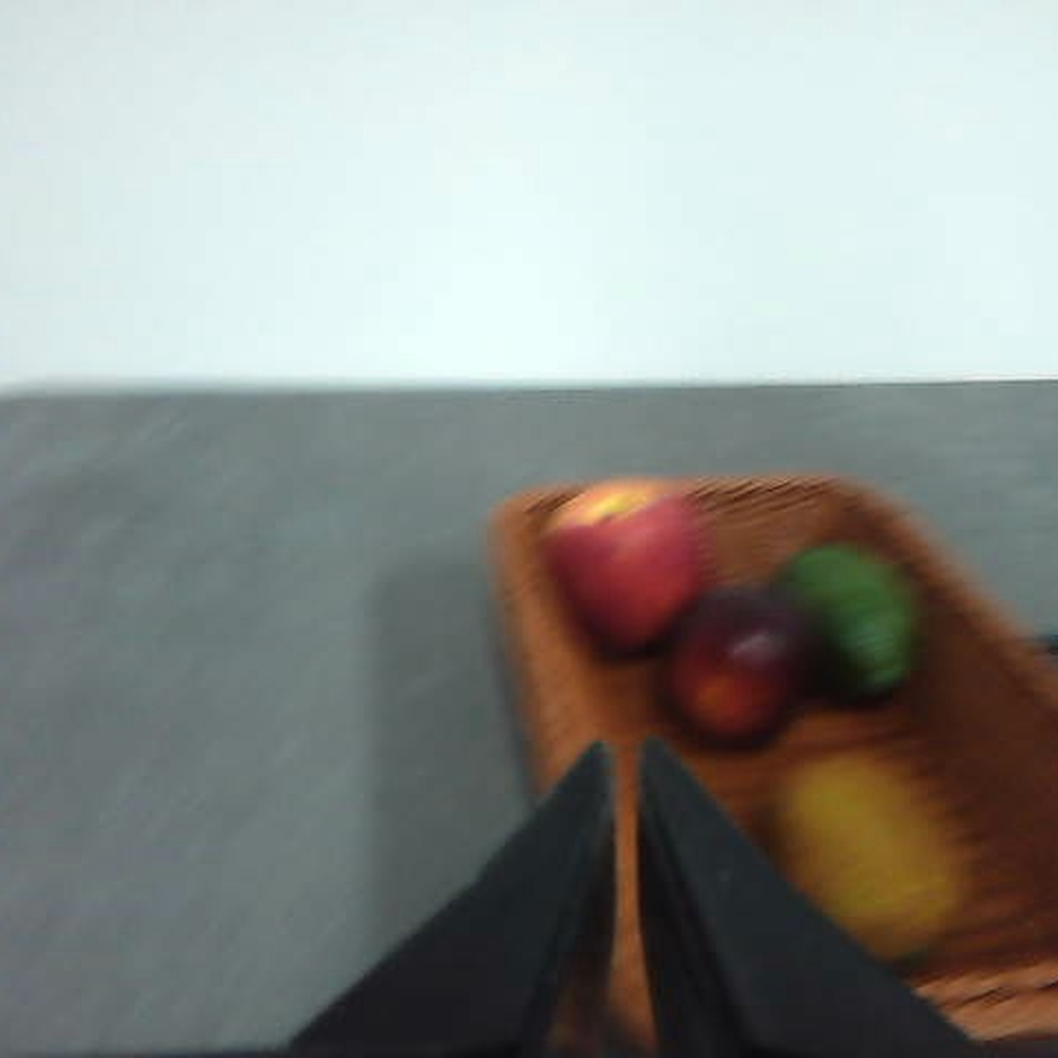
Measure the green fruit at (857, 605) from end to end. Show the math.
Physical size: about 6.7 cm
Endpoints: (823, 547), (901, 680)
Size in pixels = sqrt((901 - 823)^2 + (680 - 547)^2) = 154 px
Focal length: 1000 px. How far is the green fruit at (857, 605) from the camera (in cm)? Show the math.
Distance = focal length * physical size / size in pixels = 1000 * 6.7 / 154 = 43.5 cm
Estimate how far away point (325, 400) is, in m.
0.705
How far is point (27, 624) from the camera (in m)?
0.455
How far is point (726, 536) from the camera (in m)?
0.489
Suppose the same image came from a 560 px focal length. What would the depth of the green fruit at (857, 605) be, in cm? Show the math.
Distance = focal length * physical size / size in pixels = 560 * 6.7 / 154 = 24.4 cm
